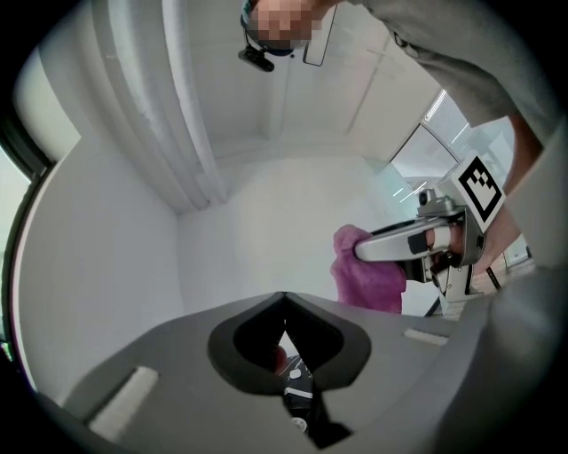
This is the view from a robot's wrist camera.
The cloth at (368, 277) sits 0.128 meters from the camera.
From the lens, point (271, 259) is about 1.058 meters away.
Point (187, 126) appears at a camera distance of 0.525 meters.
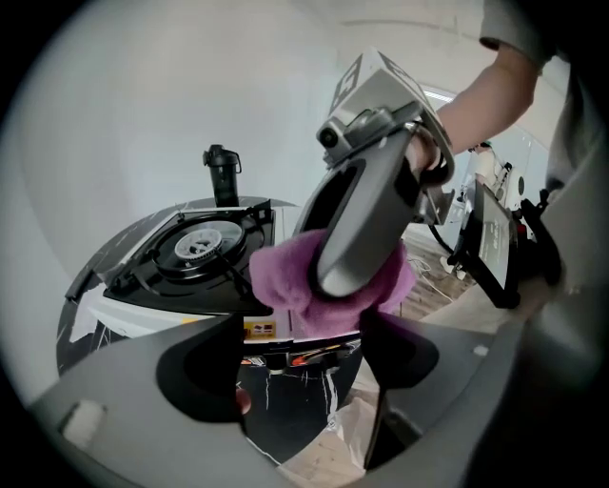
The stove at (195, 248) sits 0.169 meters from the camera.
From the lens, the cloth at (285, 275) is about 0.078 meters away.
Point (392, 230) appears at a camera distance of 0.070 meters.
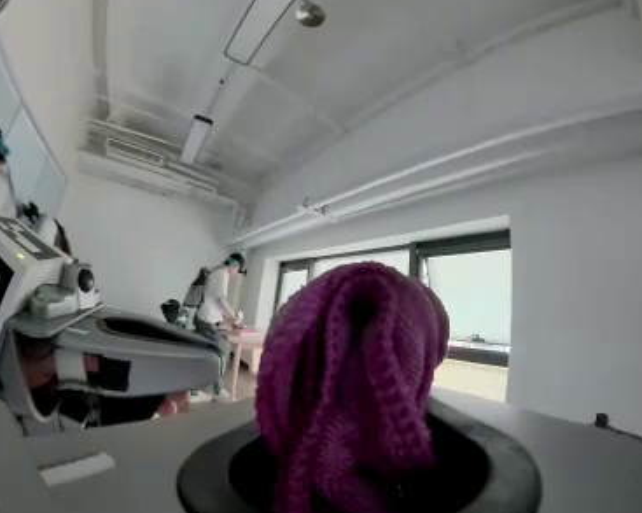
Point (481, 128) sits 1.489 meters from the camera.
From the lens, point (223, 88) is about 2.674 meters away.
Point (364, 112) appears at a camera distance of 2.604 meters.
